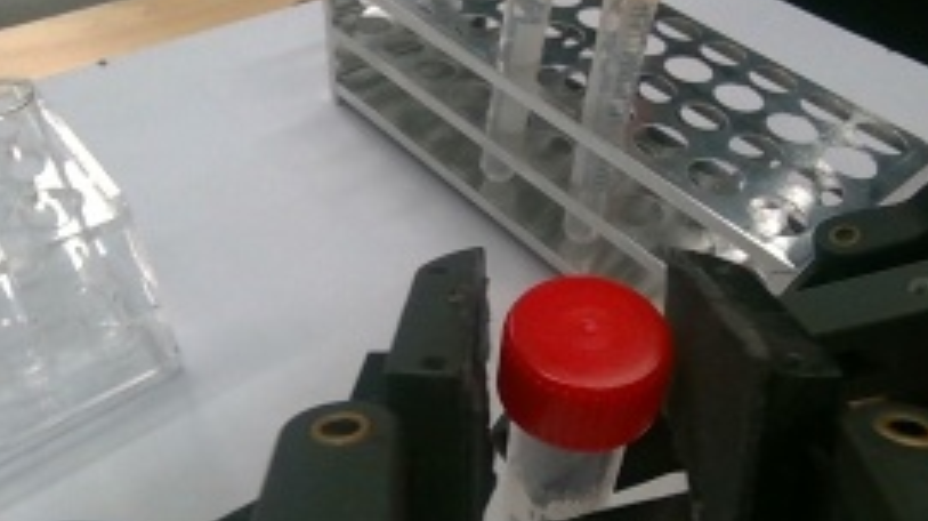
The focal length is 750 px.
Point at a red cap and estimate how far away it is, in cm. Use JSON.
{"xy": [587, 358], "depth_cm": 9.4}
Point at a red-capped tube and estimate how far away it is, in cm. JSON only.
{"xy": [580, 406], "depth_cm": 9.2}
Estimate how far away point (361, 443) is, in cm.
6.9
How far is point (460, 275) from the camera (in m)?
0.100
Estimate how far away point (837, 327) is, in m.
0.123
